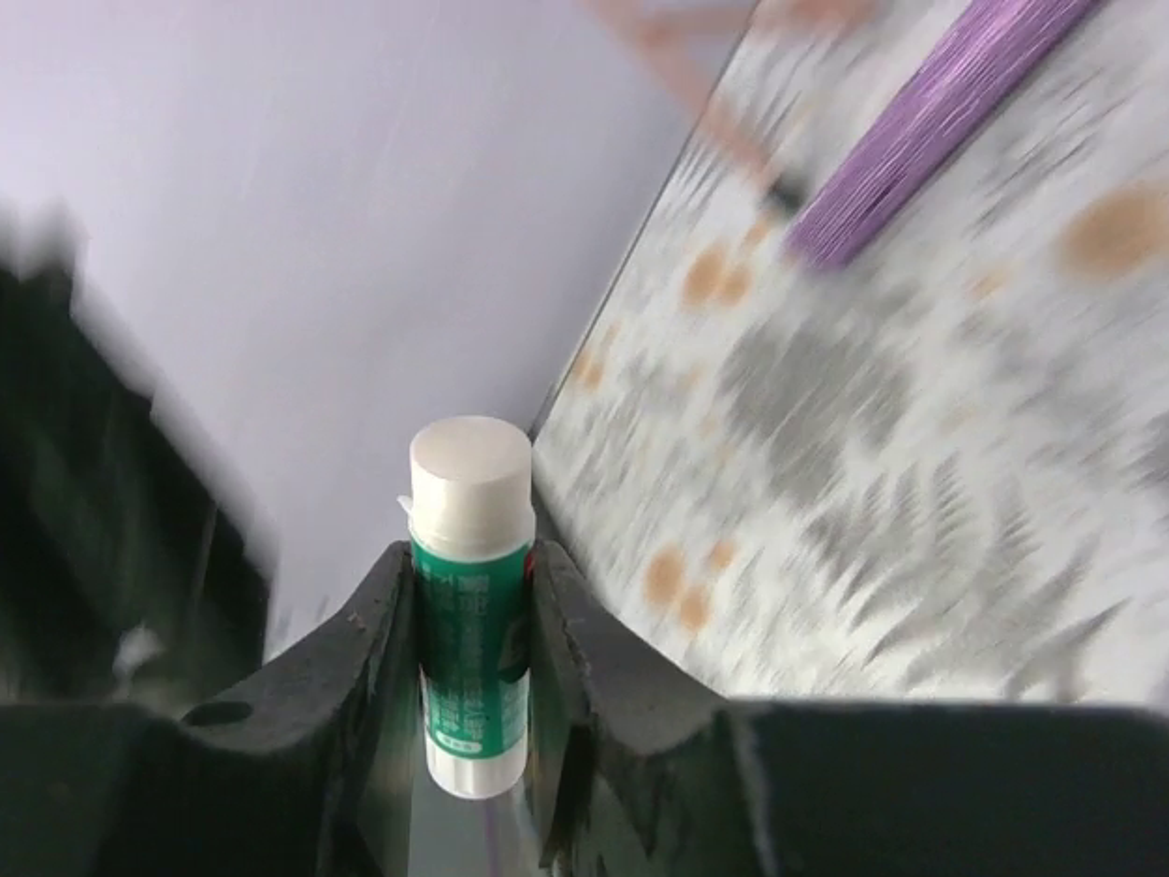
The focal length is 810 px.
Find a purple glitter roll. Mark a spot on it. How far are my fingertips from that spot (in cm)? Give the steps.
Where the fingertips would meet: at (474, 557), depth ~ 14.9 cm
Purple glitter roll: at (969, 70), depth ~ 37.7 cm
Forward = object depth - fingertip depth = 37.7 - 14.9 = 22.8 cm
Right of the fingertips ~ 23.2 cm
Down from the fingertips ~ -20.1 cm
Distance = sqrt(forward**2 + right**2 + down**2) = sqrt(22.8**2 + 23.2**2 + (-20.1)**2) = 38.2 cm
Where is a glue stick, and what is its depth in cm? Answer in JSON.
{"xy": [474, 522], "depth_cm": 11.5}
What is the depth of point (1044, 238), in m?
0.354
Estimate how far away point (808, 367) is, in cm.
46.7
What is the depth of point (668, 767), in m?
0.045
